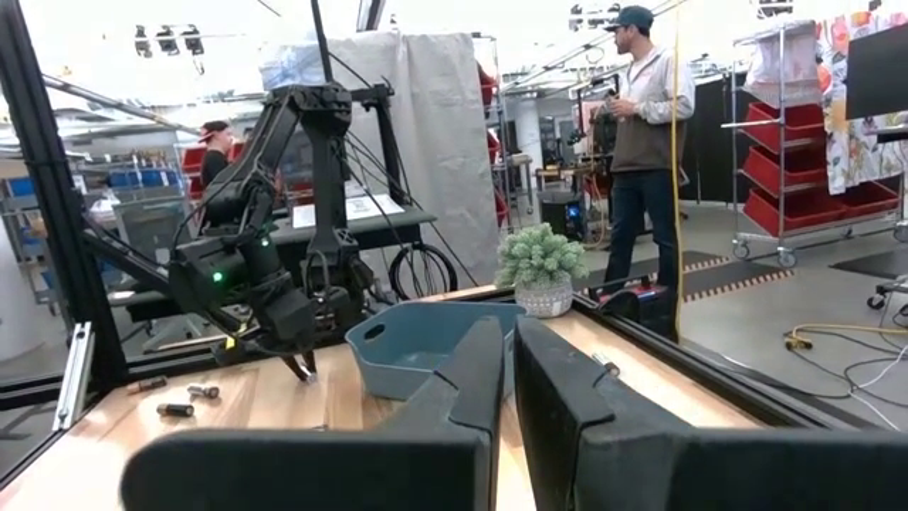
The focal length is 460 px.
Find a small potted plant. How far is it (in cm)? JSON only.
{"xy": [541, 260], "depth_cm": 69.9}
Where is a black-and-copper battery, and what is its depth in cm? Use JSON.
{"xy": [168, 410], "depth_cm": 57.4}
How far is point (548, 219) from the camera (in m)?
5.046
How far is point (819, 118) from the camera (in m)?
3.265
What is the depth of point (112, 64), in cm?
433.7
